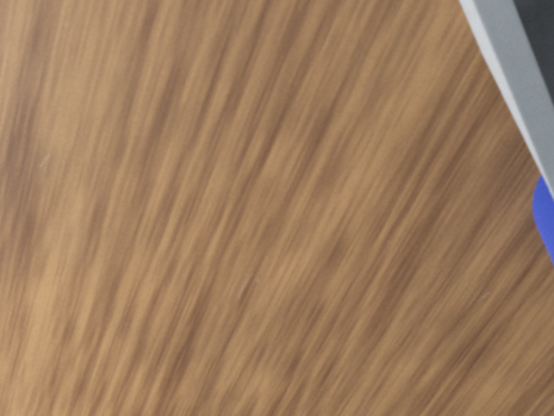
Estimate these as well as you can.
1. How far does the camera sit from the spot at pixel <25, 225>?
Around 24.6cm.
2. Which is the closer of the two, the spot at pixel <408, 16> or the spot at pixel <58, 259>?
The spot at pixel <408, 16>.
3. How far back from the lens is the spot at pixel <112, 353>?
Around 28.0cm.
